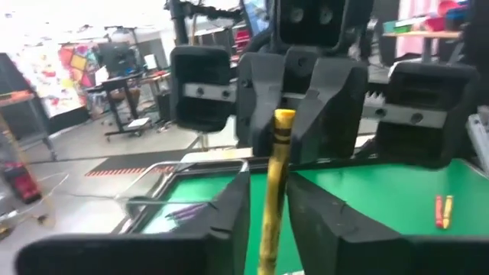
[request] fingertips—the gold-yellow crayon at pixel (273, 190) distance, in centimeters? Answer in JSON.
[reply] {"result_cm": 0.5}
